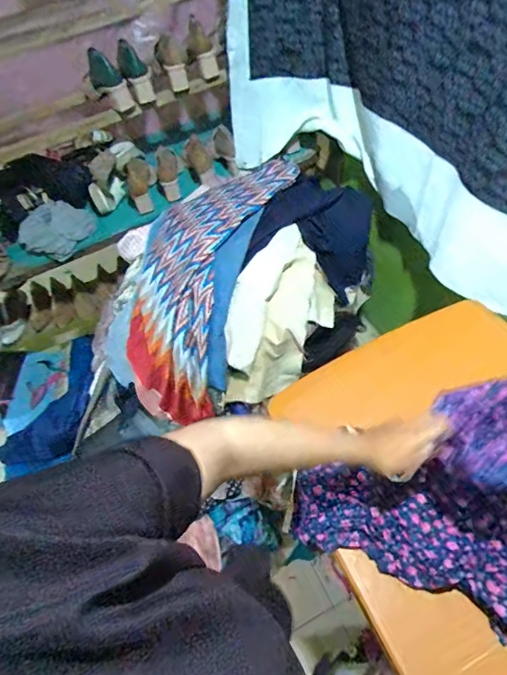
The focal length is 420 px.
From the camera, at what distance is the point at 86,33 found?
1055 millimetres

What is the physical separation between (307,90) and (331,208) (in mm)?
424

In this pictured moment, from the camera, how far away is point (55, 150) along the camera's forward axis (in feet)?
3.83

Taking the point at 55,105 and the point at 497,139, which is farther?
the point at 55,105

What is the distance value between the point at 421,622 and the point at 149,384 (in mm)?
1079

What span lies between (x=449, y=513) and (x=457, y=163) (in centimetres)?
66.7

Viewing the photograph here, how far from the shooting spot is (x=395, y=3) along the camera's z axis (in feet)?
2.76

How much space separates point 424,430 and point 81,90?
3.778ft

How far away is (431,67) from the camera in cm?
84.8

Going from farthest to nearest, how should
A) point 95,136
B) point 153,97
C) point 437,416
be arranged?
1. point 95,136
2. point 153,97
3. point 437,416

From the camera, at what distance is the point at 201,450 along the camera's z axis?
0.41 meters

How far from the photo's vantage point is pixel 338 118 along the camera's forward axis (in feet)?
4.11

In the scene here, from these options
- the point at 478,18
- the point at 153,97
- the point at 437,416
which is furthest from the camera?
the point at 153,97

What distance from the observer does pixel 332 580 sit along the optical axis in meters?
1.20

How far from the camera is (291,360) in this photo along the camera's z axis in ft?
3.23

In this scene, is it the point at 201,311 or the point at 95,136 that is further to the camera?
the point at 95,136

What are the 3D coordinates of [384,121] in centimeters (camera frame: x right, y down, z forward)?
(34.2, -56.4, 109.2)

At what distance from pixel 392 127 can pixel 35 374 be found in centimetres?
150.9

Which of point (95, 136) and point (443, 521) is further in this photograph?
point (95, 136)

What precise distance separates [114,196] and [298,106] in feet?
2.00

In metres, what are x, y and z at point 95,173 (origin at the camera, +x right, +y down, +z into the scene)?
(-0.440, -0.459, 1.167)

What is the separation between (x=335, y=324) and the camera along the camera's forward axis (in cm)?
100.4

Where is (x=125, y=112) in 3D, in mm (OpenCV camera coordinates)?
(-336, -589, 1095)
